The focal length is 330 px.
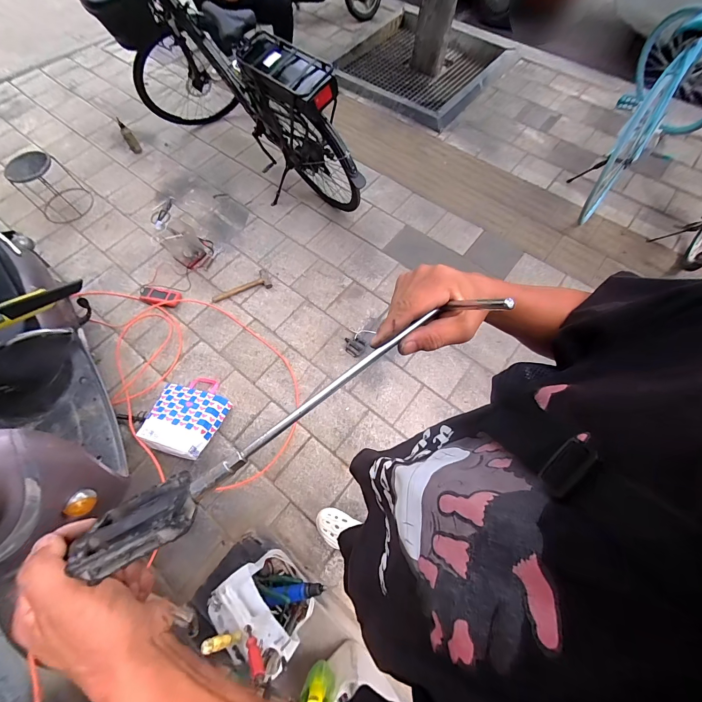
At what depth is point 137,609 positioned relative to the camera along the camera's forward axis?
275 mm

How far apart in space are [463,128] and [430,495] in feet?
8.271

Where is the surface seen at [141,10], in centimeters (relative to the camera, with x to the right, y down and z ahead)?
(-84.4, -137.3, 132.4)

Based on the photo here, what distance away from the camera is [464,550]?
240mm

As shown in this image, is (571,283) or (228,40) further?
(571,283)

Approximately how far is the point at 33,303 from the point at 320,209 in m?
1.569

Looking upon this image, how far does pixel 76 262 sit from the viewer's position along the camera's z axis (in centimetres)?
180.9

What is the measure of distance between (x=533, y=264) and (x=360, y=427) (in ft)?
4.169

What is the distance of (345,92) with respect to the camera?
216.3 centimetres

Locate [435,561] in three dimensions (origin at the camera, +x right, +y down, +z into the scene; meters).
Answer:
(0.066, 0.166, 0.264)

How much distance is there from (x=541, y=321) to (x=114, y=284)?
2.065 meters

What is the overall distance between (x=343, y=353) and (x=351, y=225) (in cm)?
76.3

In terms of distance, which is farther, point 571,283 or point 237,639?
point 571,283

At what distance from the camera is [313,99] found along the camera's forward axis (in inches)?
46.11

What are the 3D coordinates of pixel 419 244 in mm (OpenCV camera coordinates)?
(385, -601, 1852)

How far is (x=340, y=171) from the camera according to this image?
1626 mm

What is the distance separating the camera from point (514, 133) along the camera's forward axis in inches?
84.01

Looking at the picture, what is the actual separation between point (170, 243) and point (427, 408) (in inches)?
61.30

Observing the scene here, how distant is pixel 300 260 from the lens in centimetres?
179.6

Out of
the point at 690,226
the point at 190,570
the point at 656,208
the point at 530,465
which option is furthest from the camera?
the point at 656,208

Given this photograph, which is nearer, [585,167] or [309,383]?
[309,383]

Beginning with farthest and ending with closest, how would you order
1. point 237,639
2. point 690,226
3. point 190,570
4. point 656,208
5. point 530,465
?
point 656,208
point 690,226
point 190,570
point 237,639
point 530,465

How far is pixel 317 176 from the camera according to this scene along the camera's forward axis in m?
1.689
